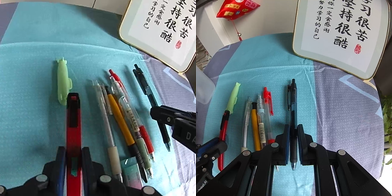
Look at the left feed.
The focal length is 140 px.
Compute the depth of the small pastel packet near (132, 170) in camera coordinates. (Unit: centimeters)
13.9 cm

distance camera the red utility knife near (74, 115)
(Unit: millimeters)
131 mm

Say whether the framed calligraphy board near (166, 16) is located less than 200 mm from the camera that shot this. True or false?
false

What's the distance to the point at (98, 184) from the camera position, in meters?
0.069 m

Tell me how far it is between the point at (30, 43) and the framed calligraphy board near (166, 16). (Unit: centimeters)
26.8 cm

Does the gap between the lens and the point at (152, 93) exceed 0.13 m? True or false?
true

